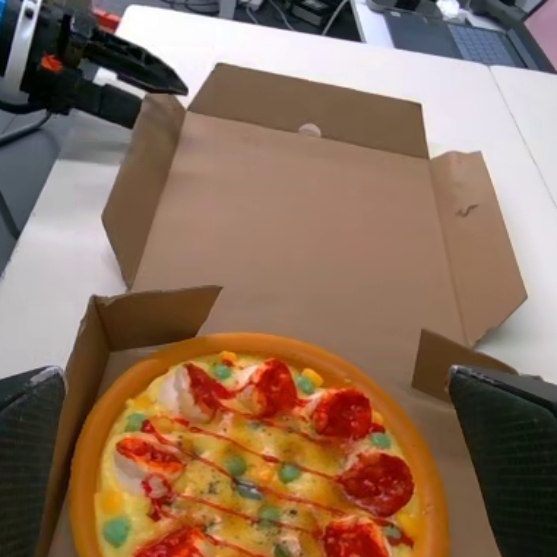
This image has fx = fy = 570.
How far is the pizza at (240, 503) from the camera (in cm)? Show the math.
Real size ≈ 14.8 cm
Endpoints: (90, 473), (420, 541)
Size in the image = √((420 - 90)² + (541 - 473)²) = 337 px
Depth = focal length · real size / size in the image = 570 · 14.8 / 337 = 25.0 cm
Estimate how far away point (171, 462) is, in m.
0.257
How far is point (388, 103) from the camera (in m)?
0.474
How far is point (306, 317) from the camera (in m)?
0.348
